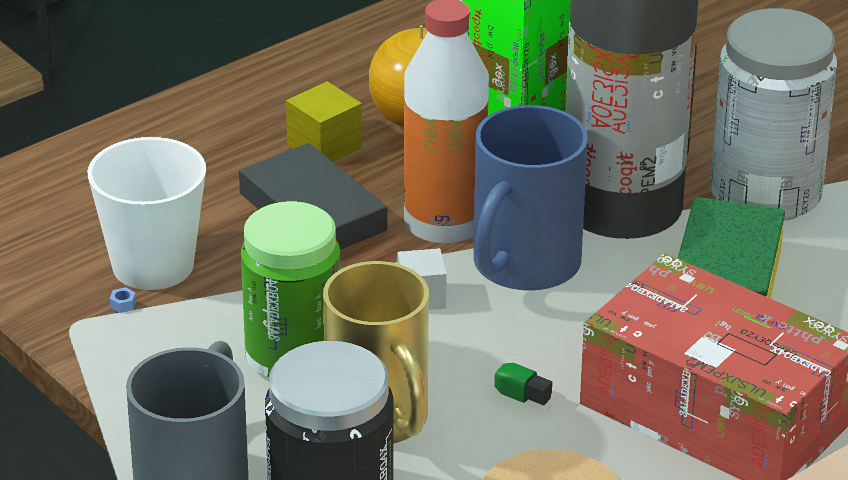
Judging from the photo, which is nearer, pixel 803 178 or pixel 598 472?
pixel 598 472

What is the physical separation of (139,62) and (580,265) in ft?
5.214

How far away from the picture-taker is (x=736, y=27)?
1921 millimetres

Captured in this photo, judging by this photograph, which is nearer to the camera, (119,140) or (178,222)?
(178,222)

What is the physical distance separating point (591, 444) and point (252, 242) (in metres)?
0.255

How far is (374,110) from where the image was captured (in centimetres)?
208.6

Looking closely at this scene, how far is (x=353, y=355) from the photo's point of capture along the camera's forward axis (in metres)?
1.681

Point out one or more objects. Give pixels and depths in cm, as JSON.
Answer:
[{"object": "bottle", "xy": [443, 126], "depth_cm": 188.9}, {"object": "nut", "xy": [122, 300], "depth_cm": 187.3}]

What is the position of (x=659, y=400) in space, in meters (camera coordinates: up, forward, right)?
(-0.103, 1.750, 0.151)

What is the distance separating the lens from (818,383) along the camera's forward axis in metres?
1.709

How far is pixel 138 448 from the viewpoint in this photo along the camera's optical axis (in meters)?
1.692

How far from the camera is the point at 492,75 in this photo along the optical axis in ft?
6.488

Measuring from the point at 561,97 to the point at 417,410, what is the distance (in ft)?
1.265

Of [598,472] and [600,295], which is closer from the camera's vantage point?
[598,472]

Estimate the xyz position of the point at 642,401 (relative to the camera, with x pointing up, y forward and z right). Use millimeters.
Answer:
(-104, 1760, 141)

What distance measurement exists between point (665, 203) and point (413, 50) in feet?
0.747

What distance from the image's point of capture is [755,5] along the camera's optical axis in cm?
221.4

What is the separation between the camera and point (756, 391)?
5.583ft
